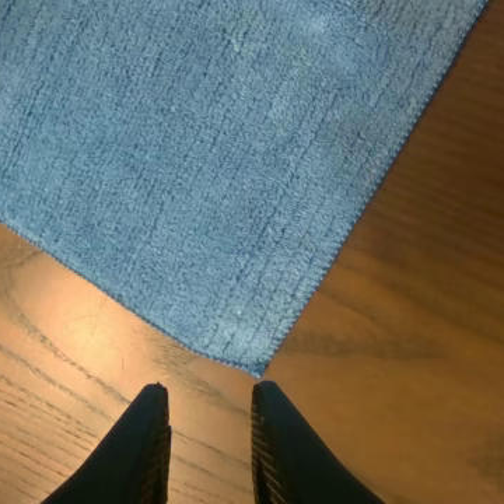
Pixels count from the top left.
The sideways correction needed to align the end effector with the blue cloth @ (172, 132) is 0.014 m to the left.
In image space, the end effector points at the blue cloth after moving up.
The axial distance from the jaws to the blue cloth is 0.128 m.
